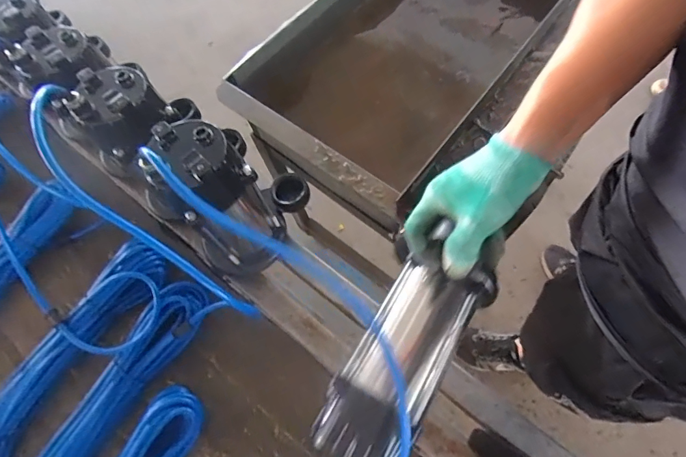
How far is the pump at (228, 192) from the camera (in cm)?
52.1
